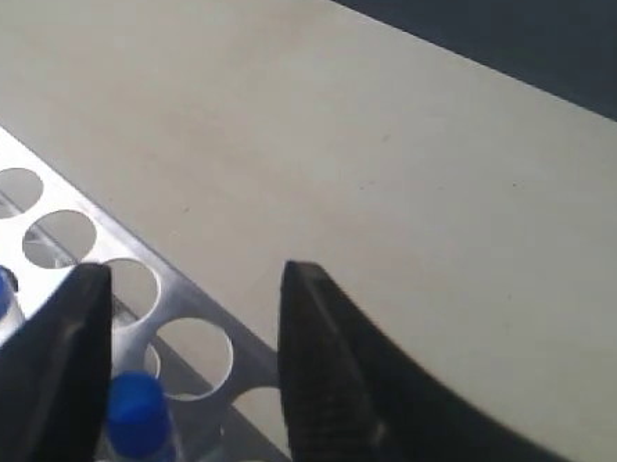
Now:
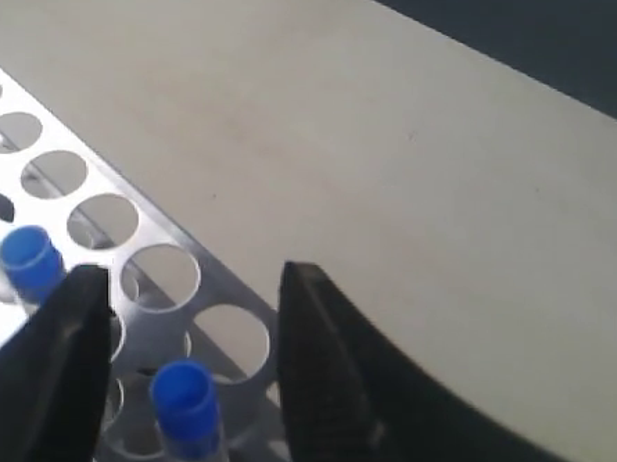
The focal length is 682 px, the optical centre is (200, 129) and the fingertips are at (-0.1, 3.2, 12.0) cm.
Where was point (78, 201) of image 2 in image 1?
[34, 219]
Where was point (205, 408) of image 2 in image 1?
[159, 423]
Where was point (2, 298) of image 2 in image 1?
out of view
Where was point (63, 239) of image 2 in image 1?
[17, 258]
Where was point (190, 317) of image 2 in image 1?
[153, 331]
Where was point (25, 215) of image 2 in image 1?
out of view
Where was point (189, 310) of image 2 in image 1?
[150, 324]
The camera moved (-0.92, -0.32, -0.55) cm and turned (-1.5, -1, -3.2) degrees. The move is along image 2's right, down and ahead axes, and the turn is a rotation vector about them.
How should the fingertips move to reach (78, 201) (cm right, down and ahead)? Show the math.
Match in image 1: (34, 219)
Lens distortion: small
Corrected for the turn = (34, 219) rotated by (1.5, 1, 3.2) degrees = (43, 192)
Disparity in x = 43 − 78 = -35 px
Pixels from centre = 43 − 200 = -157 px
Depth = (focal length × move right − pixels from centre × move ahead) / disparity = (682 × (-0.92) − (-157) × (-0.55)) / (-35) = (-627.44 − 86.35) / (-35) = -713.79 / (-35) = 20.4 cm
Right of the camera = (x − centre x) × depth / focal length = (78 − 200) × 20.4 / 682 = -3.6 cm
Down from the camera = (y − centre y) × depth / focal length = (201 − 129) × 20.4 / 682 = 2.2 cm
From the fingertips = (right, down, depth) − fingertips = (-3.6, 2.2, 20.4) − (-0.1, 3.2, 12.0) = (-3.5, -1.0, 8.4) cm
Between the fingers? no
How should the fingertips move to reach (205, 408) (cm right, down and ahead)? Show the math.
Match in image 1: (159, 423)
Lens distortion: small
Corrected for the turn = (159, 423) rotated by (1.5, 1, 3.2) degrees = (156, 399)
Disparity in x = 156 − 205 = -49 px
Pixels from centre = 156 − 200 = -44 px
Depth = (focal length × move right − pixels from centre × move ahead) / disparity = (682 × (-0.92) − (-44) × (-0.55)) / (-49) = (-627.44 − 24.2) / (-49) = -651.64 / (-49) = 13.3 cm
Right of the camera = (x − centre x) × depth / focal length = (205 − 200) × 13.3 / 682 = 0.1 cm
Down from the camera = (y − centre y) × depth / focal length = (408 − 129) × 13.3 / 682 = 5.4 cm
From the fingertips = (right, down, depth) − fingertips = (0.1, 5.4, 13.3) − (-0.1, 3.2, 12.0) = (0.2, 2.2, 1.3) cm
Between the fingers? no
